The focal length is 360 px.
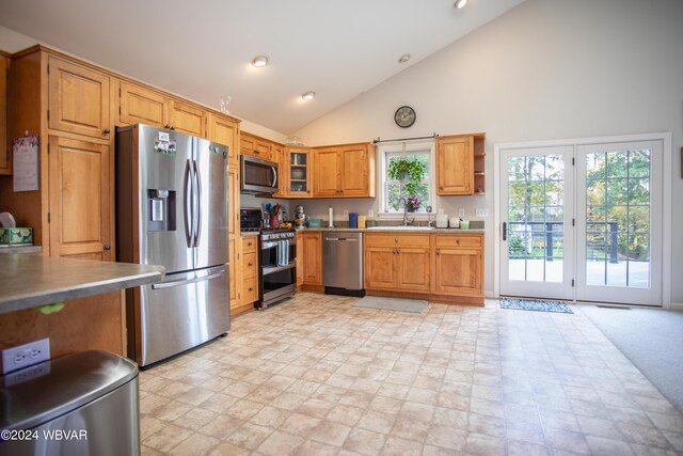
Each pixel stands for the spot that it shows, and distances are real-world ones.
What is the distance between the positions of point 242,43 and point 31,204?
2.32 meters

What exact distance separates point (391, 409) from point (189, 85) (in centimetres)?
368

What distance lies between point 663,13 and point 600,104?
45.2 inches

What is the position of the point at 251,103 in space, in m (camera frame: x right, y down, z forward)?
(-1.16, -1.61, 4.65)

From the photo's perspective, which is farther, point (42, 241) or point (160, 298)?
point (160, 298)

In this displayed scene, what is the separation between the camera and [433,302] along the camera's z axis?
15.3 ft

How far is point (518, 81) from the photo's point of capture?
4684 mm

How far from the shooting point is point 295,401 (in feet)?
7.20

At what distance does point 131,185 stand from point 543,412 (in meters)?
3.05

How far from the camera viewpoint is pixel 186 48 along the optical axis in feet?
11.0

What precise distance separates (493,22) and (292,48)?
9.16ft

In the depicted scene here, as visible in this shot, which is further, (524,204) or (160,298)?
(524,204)

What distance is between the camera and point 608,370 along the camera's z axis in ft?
8.54

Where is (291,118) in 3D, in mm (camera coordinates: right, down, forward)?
(-753, -1668, 5465)

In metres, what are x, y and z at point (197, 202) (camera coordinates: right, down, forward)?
(-1.20, -0.21, 3.01)

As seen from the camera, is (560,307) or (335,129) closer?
(560,307)

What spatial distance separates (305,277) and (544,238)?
10.6ft

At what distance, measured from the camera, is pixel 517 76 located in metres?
4.69

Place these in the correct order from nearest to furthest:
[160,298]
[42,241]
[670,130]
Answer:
[42,241]
[160,298]
[670,130]

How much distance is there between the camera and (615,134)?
14.2 ft

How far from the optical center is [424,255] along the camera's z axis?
4609 millimetres

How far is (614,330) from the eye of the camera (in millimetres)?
3477

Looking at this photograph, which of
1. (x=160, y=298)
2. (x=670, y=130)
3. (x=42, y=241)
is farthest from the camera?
(x=670, y=130)
